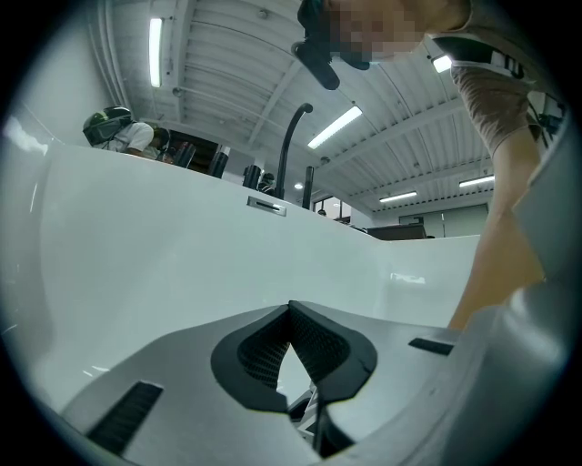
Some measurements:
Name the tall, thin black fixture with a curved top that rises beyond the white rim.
A faucet
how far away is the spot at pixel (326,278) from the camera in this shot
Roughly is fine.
Around 42 centimetres
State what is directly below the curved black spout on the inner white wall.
A small overflow slot
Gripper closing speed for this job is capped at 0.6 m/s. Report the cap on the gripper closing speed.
The gripper closing speed is capped at 0.6 m/s.
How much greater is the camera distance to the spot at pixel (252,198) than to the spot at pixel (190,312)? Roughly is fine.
Around 12 centimetres
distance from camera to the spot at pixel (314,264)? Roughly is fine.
Around 40 centimetres
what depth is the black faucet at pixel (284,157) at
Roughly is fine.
Around 44 centimetres
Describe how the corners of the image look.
Dark, with heavy vignetting
